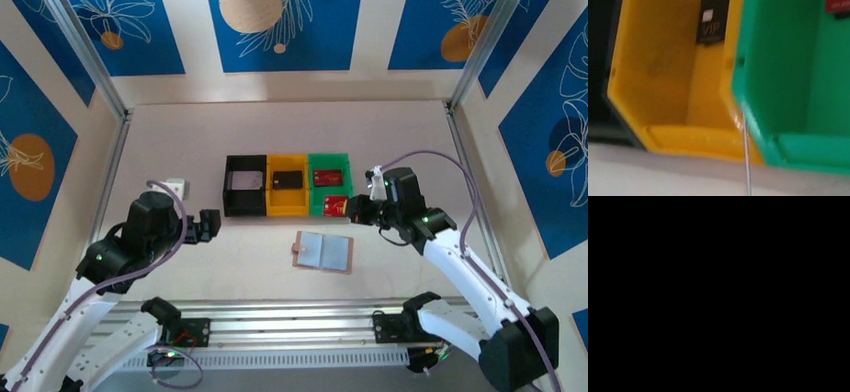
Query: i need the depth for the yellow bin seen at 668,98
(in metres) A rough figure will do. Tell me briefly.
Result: Around 0.32 meters.
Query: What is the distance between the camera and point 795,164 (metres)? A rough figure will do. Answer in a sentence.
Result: Point 795,164 sits about 0.22 meters away.
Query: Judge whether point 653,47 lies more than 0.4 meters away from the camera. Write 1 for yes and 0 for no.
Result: 0
